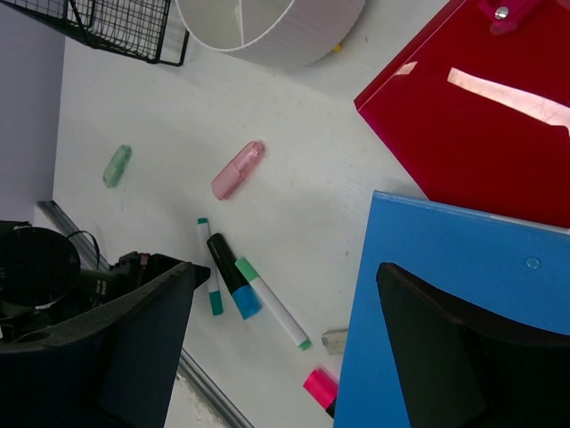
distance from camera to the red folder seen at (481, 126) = 24 cm
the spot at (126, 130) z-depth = 52 cm
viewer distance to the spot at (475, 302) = 24 cm
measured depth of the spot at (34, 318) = 28 cm
